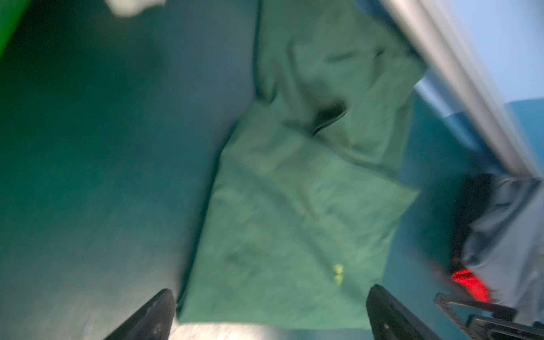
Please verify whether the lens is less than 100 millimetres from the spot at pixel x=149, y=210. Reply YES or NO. NO
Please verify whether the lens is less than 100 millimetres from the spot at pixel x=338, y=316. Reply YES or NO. NO
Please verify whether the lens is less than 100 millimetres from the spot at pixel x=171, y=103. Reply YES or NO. NO
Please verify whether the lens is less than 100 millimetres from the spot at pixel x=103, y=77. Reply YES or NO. NO
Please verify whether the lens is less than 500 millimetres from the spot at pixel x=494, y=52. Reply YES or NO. YES
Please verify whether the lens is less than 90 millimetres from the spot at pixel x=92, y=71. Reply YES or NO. NO
